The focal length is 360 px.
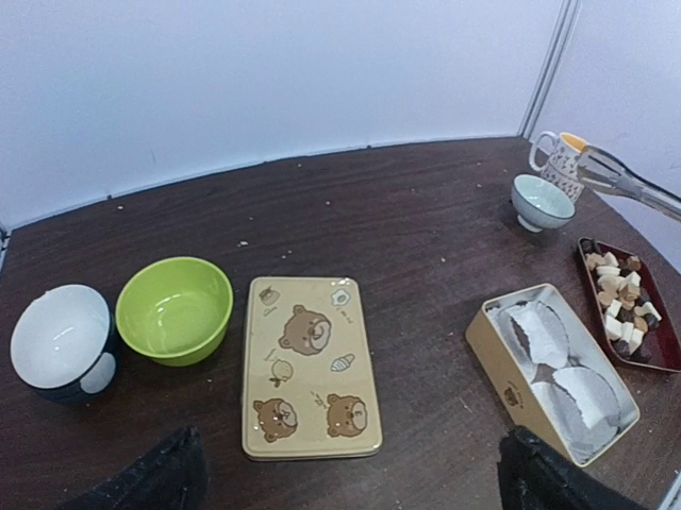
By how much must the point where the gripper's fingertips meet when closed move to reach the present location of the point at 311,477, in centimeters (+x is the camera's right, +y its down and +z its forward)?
(-3.3, 11.9, 16.3)

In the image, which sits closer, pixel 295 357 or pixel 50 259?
pixel 295 357

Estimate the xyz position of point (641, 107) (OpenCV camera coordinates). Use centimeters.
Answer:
(63.8, -34.8, 55.5)

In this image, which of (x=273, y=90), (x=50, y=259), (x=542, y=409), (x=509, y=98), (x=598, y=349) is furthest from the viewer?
(x=509, y=98)

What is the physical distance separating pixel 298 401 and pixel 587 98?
891 millimetres

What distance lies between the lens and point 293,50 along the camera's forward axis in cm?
47.6

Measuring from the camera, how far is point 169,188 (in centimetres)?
49.0

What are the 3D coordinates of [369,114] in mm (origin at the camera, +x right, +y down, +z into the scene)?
(35, -281, 621)

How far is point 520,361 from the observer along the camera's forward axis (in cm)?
33.8

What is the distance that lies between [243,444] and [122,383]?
5.37 inches

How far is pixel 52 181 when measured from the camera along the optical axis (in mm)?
414

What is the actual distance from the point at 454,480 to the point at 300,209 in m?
0.38

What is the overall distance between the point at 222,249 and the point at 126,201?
201 millimetres

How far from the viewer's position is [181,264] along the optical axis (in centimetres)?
33.2

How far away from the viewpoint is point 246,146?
1.822 ft

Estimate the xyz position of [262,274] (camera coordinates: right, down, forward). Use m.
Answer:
(-0.100, 0.009, 0.398)

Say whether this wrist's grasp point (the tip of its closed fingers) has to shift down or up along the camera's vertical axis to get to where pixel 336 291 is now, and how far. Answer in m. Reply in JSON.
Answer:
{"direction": "up", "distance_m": 0.026}

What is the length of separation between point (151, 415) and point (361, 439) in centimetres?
18.6

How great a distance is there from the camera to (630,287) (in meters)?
0.40

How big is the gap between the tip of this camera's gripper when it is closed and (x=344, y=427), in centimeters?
20.2

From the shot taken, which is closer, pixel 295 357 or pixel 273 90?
pixel 295 357

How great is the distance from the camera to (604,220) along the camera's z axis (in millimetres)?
596

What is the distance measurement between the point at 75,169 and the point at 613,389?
76.5cm

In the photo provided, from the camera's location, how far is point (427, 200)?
541mm

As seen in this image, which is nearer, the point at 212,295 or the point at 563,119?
the point at 212,295

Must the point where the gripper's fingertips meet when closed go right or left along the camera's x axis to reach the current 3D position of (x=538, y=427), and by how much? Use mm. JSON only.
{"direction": "right", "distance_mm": 168}

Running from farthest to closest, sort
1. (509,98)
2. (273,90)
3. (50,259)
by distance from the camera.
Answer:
(509,98)
(273,90)
(50,259)
